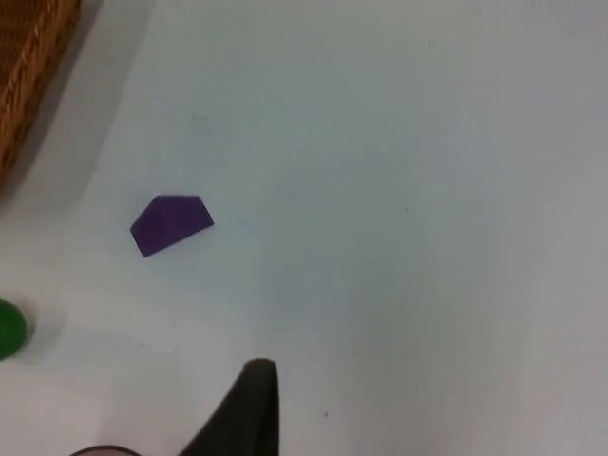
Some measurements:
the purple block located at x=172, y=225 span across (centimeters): 3.7
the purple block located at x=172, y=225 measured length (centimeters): 5.9
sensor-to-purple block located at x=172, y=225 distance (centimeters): 42.3
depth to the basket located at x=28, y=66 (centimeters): 44.3
